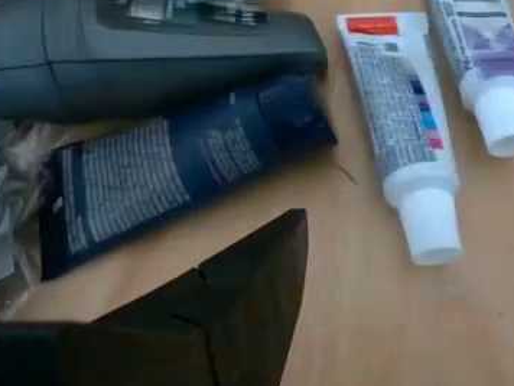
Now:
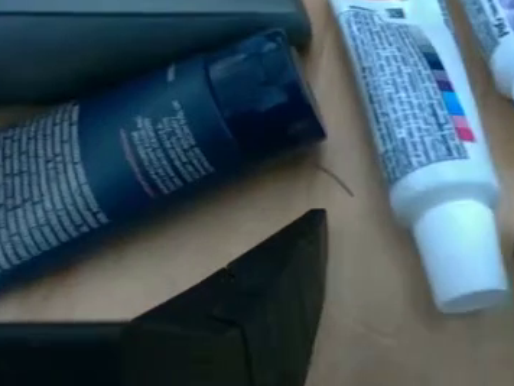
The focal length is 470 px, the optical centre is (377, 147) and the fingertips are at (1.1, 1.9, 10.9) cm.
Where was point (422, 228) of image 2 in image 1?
[403, 208]
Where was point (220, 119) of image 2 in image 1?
[267, 131]
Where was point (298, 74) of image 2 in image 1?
[319, 99]
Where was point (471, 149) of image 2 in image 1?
[439, 154]
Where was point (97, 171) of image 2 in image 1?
[183, 165]
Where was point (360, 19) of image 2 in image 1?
[364, 53]
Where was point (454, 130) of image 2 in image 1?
[428, 140]
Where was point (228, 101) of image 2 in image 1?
[272, 119]
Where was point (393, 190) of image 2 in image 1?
[384, 181]
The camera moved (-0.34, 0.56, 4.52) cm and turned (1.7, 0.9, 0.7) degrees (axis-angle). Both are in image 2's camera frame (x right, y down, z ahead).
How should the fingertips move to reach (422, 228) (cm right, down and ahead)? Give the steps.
Same point in image 1: (403, 208)
Lens distortion: small
Without the rotation = (403, 208) rotated by (-1.7, -0.9, -0.7) degrees = (397, 222)
Parallax in x = 397 - 422 = -25 px
Pixels from centre = 397 - 377 = 20 px
Depth = (focal length × move right - pixels from centre × move ahead) / parallax = (470 × (-0.34) - 20 × 4.52) / (-25) = (-159.8 - 90.4) / (-25) = -250.2 / (-25) = 10.0 cm
Right of the camera = (x - centre x) × depth / focal length = (422 - 377) × 10.0 / 470 = 1.0 cm
Down from the camera = (y - centre y) × depth / focal length = (228 - 147) × 10.0 / 470 = 1.7 cm
From the fingertips = (right, down, depth) - fingertips = (1.0, 1.7, 10.0) - (1.1, 1.9, 10.9) = (-0.1, -0.2, -0.9) cm
Between the fingers? yes
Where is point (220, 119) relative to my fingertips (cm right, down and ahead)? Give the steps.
Same point in image 1: (267, 131)
Lens distortion: small
Without the rotation = (267, 131) rotated by (-1.7, -0.9, -0.7) degrees = (259, 146)
Parallax in x = 259 - 220 = 39 px
Pixels from centre = 259 - 377 = -118 px
Depth = (focal length × move right - pixels from centre × move ahead) / parallax = (470 × (-0.34) - (-118) × 4.52) / 39 = (-159.8 - (-533.36)) / 39 = 373.56 / 39 = 9.6 cm
Right of the camera = (x - centre x) × depth / focal length = (220 - 377) × 9.6 / 470 = -3.2 cm
Down from the camera = (y - centre y) × depth / focal length = (119 - 147) × 9.6 / 470 = -0.6 cm
From the fingertips = (right, down, depth) - fingertips = (-3.2, -0.6, 9.6) - (1.1, 1.9, 10.9) = (-4.3, -2.5, -1.3) cm
Between the fingers? no
